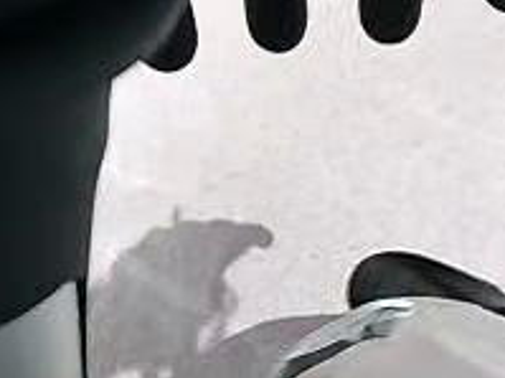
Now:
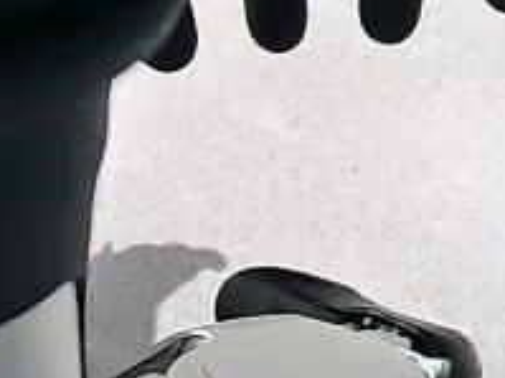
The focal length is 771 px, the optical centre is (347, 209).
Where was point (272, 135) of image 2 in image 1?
[429, 131]
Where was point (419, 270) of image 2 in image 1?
out of view
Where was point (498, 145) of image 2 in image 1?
out of view
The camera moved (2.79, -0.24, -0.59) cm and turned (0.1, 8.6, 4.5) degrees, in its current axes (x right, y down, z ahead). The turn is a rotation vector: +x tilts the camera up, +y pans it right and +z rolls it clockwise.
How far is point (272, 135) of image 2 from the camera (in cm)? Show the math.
In image 1: (429, 131)
Lens distortion: small
With the camera's turn undone = (429, 131) rotated by (-0.1, -8.6, -4.5) degrees = (307, 131)
Parallax in x = 307 - 272 = 35 px
Pixels from centre = 307 - 347 = -40 px
Depth = (focal length * move right - pixels from centre * move ahead) / parallax = (771 * 2.79 - (-40) * (-0.59)) / 35 = (2151.09 - 23.6) / 35 = 2127.49 / 35 = 60.8 cm
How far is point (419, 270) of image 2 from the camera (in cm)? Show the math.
In image 1: out of view, so can't triangulate
Estimated depth ~ 58.5 cm
